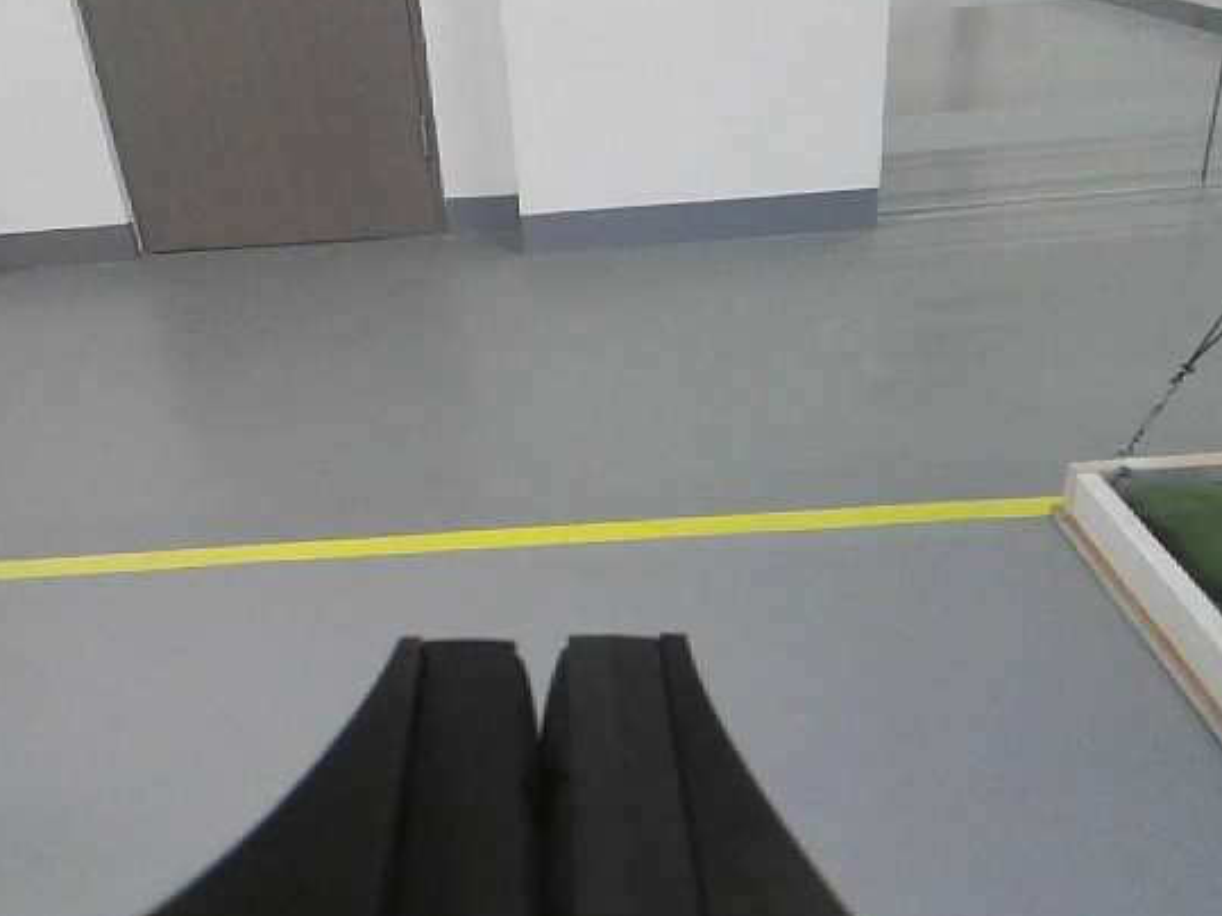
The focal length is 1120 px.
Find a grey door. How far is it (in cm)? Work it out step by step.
Location: (261, 80)
Edges: (103, 94), (426, 74)
Apparent size = sqrt((426 - 103)^2 + (94 - 74)^2) = 324 px
True size ≈ 88.3 cm
Distance from the camera = focal length * true size / apparent size = 1120 * 88.3 / 324 = 305.2 cm
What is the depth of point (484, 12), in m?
2.91
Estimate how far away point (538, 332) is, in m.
2.48
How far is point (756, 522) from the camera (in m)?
1.73
